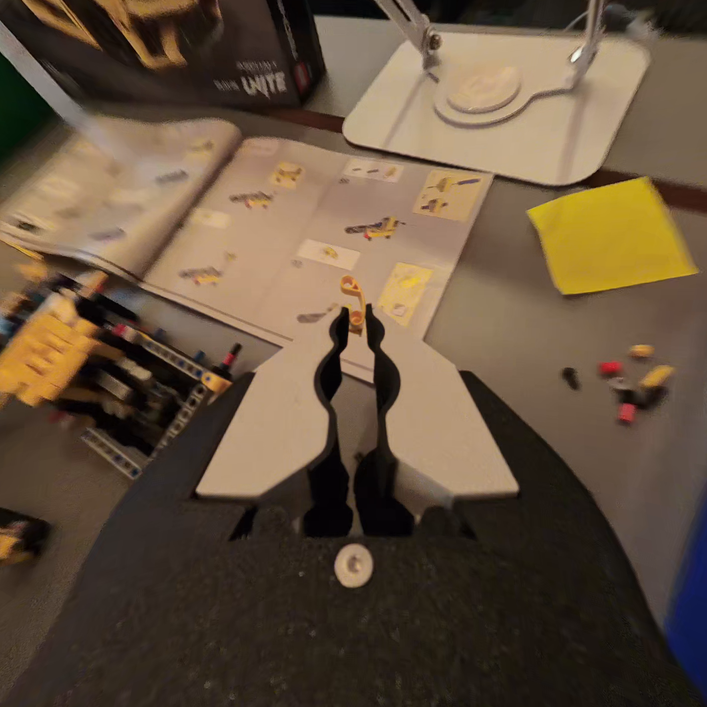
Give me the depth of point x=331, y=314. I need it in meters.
roughly 0.124 metres
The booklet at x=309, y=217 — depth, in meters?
roughly 0.279 metres
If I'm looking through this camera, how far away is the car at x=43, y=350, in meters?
roughly 0.205 metres
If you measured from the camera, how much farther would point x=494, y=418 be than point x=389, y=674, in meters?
roughly 0.039 metres
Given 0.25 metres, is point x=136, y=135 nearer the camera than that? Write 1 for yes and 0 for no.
0
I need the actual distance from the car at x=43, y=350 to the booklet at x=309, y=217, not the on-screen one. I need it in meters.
roughly 0.208 metres
